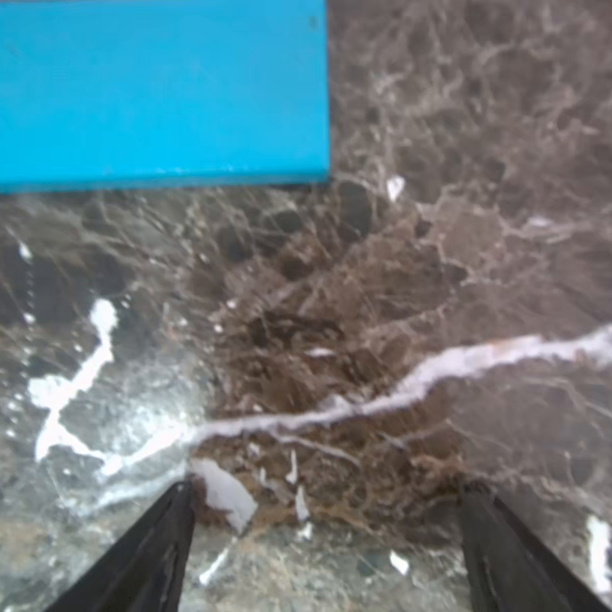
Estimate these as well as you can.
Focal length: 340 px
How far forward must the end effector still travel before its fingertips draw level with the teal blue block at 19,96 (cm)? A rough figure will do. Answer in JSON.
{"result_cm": 1}
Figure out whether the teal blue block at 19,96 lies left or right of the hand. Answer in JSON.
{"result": "left"}
